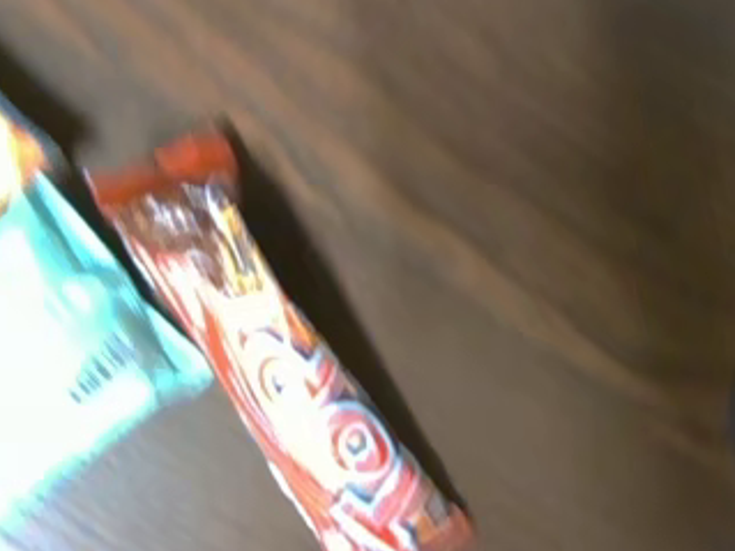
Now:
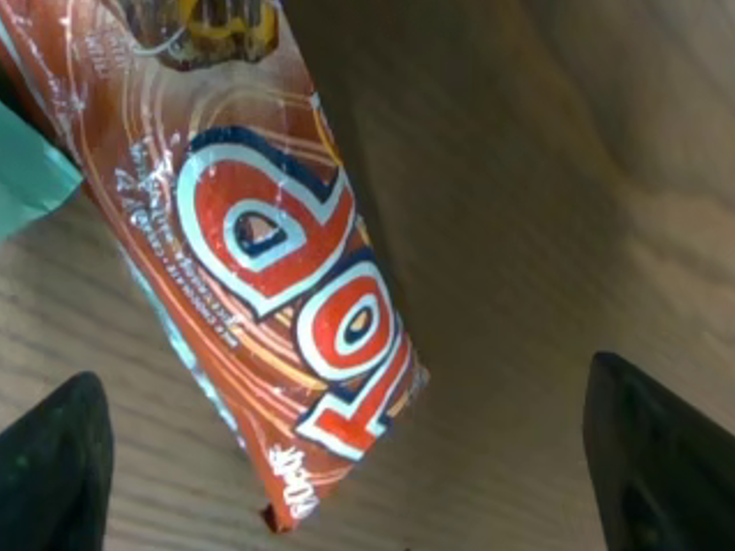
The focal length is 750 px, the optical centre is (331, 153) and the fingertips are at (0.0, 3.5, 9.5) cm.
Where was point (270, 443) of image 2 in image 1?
[324, 529]
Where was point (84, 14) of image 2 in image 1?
[196, 281]
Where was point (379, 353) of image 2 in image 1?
[382, 467]
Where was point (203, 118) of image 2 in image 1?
[247, 322]
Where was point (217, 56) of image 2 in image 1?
[246, 289]
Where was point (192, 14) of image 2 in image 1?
[233, 272]
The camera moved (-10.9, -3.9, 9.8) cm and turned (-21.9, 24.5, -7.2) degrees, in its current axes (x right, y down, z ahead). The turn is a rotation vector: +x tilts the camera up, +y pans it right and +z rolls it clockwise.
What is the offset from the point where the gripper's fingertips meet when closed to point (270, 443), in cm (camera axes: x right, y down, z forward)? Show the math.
Match in image 1: (324, 529)
Lens distortion: small
Corrected for the turn = (324, 529) rotated by (21.9, -24.5, 7.2) degrees = (-33, 209)
Parallax in x = -33 - 270 = -303 px
Pixels from centre = -33 - 331 = -364 px
Depth = (focal length * move right - pixels from centre * move ahead) / parallax = (750 * (-10.9) - (-364) * 9.8) / (-303) = (-8175 - (-3567.2)) / (-303) = -4607.8 / (-303) = 15.2 cm
Right of the camera = (x - centre x) * depth / focal length = (270 - 331) * 15.2 / 750 = -1.2 cm
Down from the camera = (y - centre y) * depth / focal length = (443 - 153) * 15.2 / 750 = 5.9 cm
From the fingertips = (right, down, depth) - fingertips = (-1.2, 5.9, 15.2) - (0.0, 3.5, 9.5) = (-1.2, 2.4, 5.7) cm
Between the fingers? no
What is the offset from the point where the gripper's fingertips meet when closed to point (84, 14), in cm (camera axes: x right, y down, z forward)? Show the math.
Match in image 1: (196, 281)
Lens distortion: small
Corrected for the turn = (196, 281) rotated by (21.9, -24.5, 7.2) degrees = (-196, -63)
Parallax in x = -196 - 84 = -280 px
Pixels from centre = -196 - 331 = -527 px
Depth = (focal length * move right - pixels from centre * move ahead) / parallax = (750 * (-10.9) - (-527) * 9.8) / (-280) = (-8175 - (-5164.6)) / (-280) = -3010.4 / (-280) = 10.8 cm
Right of the camera = (x - centre x) * depth / focal length = (84 - 331) * 10.8 / 750 = -3.6 cm
Down from the camera = (y - centre y) * depth / focal length = (14 - 153) * 10.8 / 750 = -2.0 cm
From the fingertips = (right, down, depth) - fingertips = (-3.6, -2.0, 10.8) - (0.0, 3.5, 9.5) = (-3.6, -5.5, 1.3) cm
Between the fingers? no
